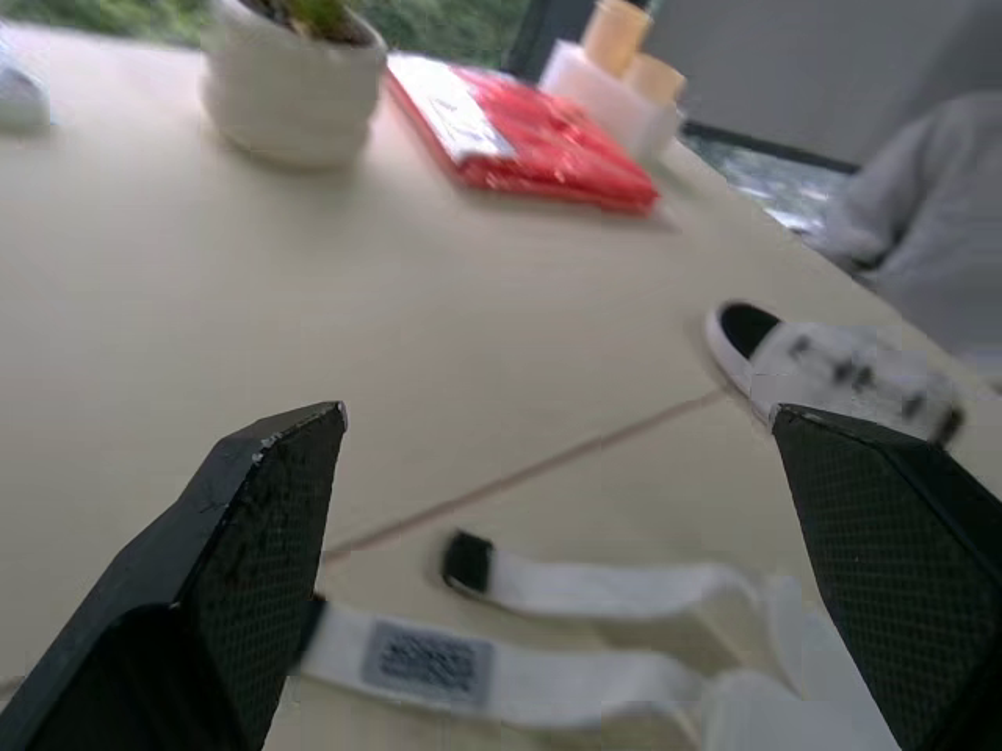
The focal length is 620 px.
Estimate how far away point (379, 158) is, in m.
0.44
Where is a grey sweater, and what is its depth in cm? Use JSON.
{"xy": [913, 227], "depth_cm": 89.6}
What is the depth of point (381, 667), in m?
0.19
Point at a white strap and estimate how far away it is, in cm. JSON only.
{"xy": [387, 657], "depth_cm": 18.9}
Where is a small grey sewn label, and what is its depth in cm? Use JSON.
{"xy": [429, 665], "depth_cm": 19.2}
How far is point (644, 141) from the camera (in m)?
0.62
